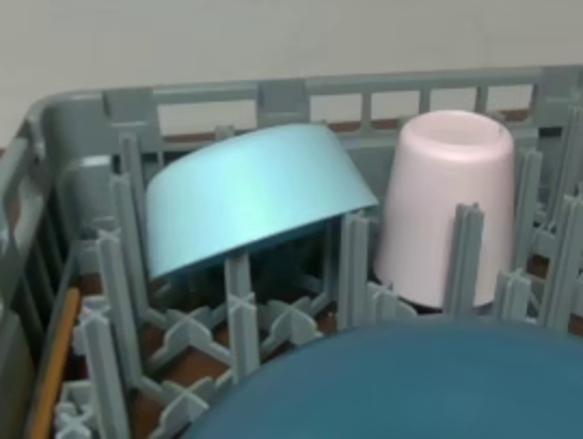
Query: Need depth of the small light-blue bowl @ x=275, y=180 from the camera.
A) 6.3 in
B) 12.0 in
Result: B)
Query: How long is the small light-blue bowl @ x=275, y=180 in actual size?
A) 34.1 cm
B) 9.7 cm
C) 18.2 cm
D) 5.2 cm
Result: B)
